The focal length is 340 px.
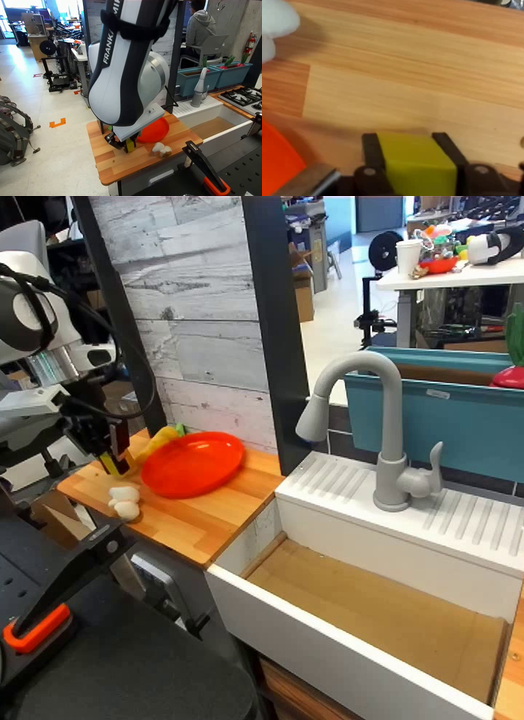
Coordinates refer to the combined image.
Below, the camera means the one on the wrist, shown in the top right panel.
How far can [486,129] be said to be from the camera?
189mm

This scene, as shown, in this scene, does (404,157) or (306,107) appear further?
(306,107)

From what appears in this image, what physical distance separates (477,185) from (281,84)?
116 millimetres

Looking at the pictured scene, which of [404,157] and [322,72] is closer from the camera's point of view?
[404,157]

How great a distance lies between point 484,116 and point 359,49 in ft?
0.247

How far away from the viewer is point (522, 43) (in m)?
0.180

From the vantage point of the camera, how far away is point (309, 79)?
0.183 metres

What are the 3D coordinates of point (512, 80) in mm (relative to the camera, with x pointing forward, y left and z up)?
(184, -60, 9)

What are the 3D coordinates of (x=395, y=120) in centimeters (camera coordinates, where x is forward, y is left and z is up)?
(18.8, -0.1, -1.3)

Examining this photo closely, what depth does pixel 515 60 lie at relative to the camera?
0.596 feet

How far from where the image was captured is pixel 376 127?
7.44 inches

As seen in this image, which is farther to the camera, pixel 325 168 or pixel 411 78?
pixel 411 78

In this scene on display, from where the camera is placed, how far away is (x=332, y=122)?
18.9 cm

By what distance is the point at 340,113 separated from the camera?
7.38 inches

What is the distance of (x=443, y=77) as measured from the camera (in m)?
0.183

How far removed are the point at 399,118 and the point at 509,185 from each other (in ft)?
0.236

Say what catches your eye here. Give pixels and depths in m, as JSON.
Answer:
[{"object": "yellow block", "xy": [421, 184], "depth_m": 0.138}]

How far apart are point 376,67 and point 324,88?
0.100 ft
